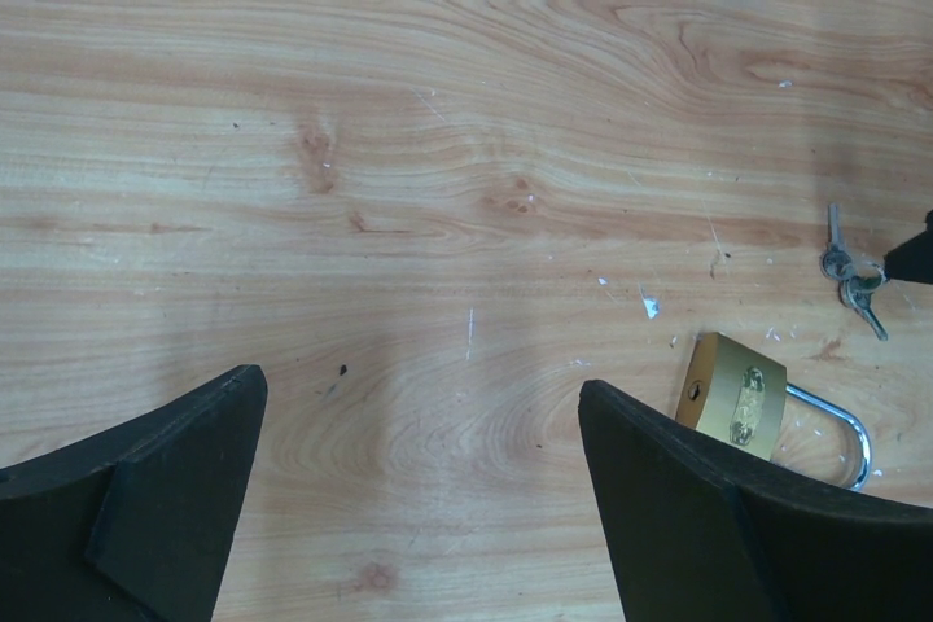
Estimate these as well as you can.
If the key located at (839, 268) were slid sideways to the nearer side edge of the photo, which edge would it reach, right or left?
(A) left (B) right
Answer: (B)
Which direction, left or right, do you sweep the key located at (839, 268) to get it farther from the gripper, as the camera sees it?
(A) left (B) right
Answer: (B)
